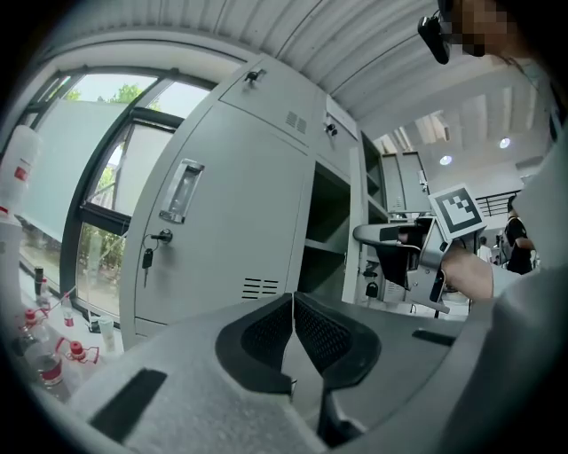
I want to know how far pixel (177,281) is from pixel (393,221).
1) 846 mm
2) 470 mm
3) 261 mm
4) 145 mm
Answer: 1) 846 mm
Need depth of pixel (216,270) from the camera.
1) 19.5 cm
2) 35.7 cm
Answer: 1) 19.5 cm
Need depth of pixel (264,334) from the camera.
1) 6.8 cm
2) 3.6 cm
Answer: 1) 6.8 cm
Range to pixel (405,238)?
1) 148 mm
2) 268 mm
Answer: 1) 148 mm
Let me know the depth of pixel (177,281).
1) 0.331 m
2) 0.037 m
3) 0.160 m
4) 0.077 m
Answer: 3) 0.160 m
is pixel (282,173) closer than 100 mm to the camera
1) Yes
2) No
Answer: 2) No
